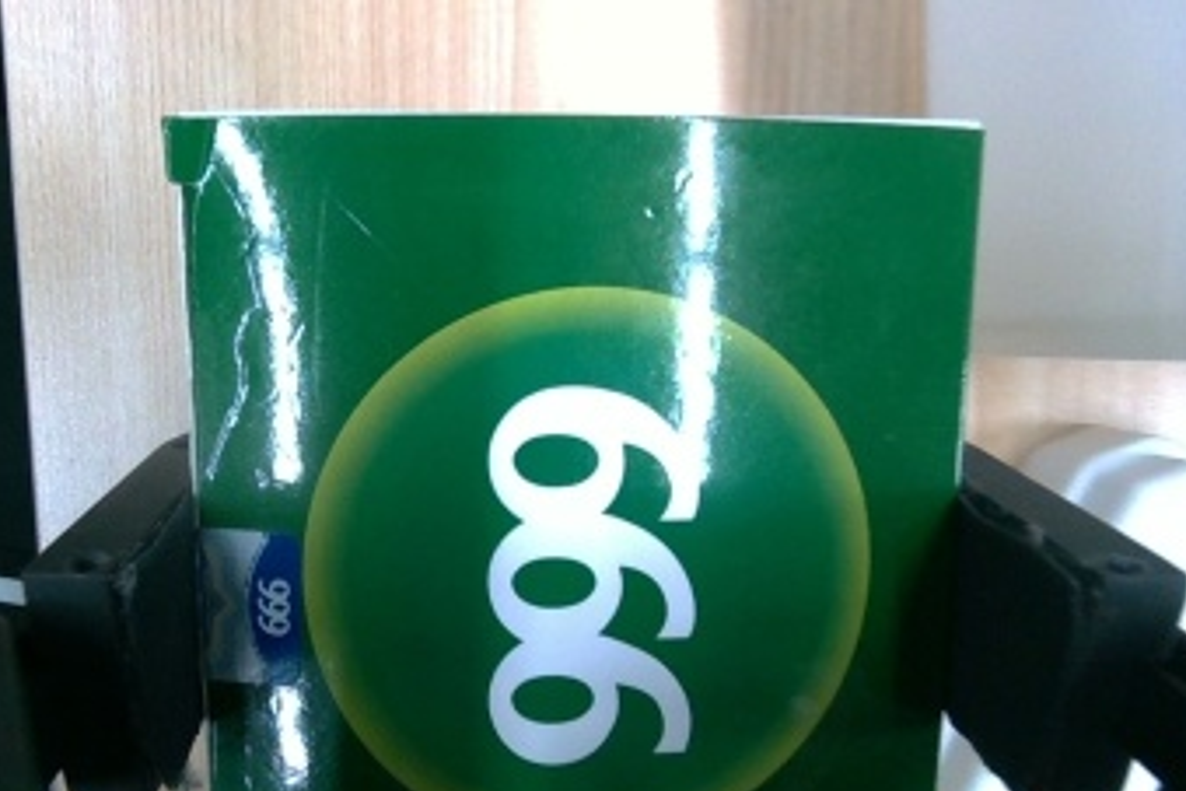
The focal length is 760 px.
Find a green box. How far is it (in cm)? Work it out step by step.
Pixel: (582, 334)
Opposite edges: (198, 474), (957, 479)
Apparent span = √((957 - 198)² + (479 - 474)²) = 759 px
Physical span ≈ 7.7 cm
Distance = focal length · physical span / apparent span = 760 · 7.7 / 759 = 7.7 cm
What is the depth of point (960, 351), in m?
0.07
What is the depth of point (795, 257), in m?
0.07
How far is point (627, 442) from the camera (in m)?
0.07
